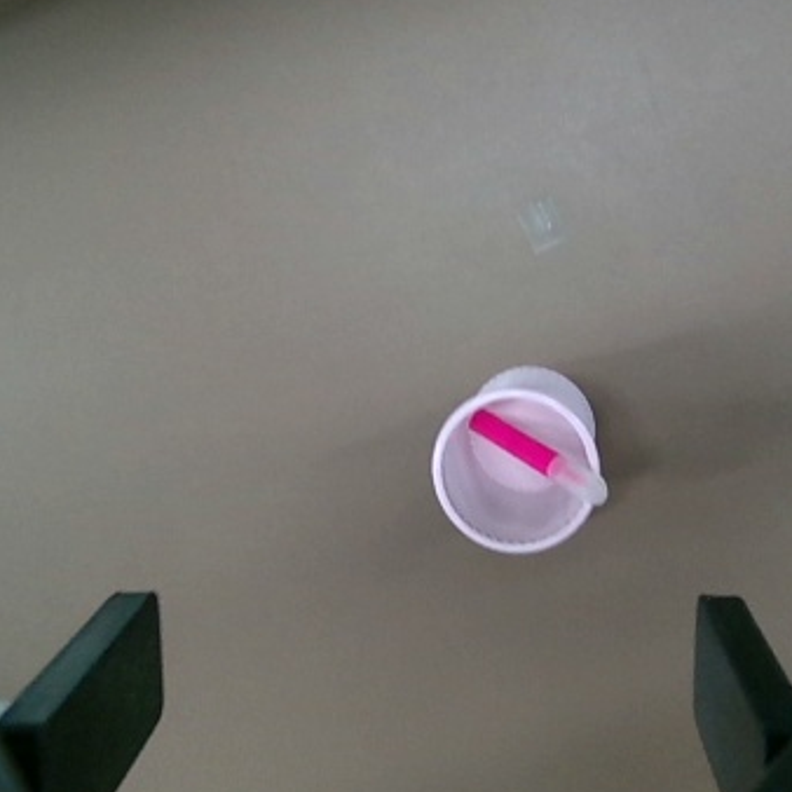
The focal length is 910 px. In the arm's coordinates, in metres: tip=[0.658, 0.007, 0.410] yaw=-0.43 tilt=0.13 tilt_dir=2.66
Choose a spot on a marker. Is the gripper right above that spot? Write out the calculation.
Marker: at (535, 453)
Going straight down, the gripper lands at: (558, 316)
Error right in the image ≈ -0.011 m
Error up in the image ≈ -0.070 m
Image right, in the arm's axes = (cos(yaw), sin(yaw)) = (cos(-0.43), sin(-0.43)) = (0.909, -0.417)
Image up, in the arm's axes = (-sin(yaw), cos(yaw)) = (0.417, 0.909)
Move = error right × image right + error up × image up = -0.011 × (0.909, -0.417) + (-0.070) × (0.417, 0.909) = (-0.039, -0.059) m
Target = tip + move = (0.658, 0.007) + (-0.039, -0.059) = (0.619, -0.052) m
Length of the move = √((-0.039)² + (-0.059)²) = 0.071 m
Lined up (within 0.02 m)? 0.071 ≥ 0.02, so no
